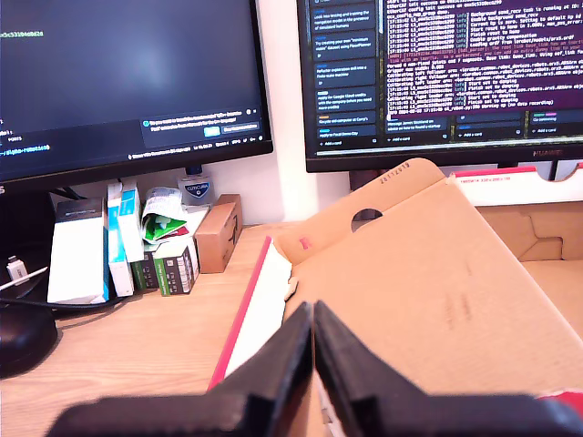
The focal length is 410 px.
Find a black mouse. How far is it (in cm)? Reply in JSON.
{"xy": [23, 340], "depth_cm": 38.5}
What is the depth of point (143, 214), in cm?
50.1
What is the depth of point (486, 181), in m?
0.441
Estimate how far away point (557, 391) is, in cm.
18.5
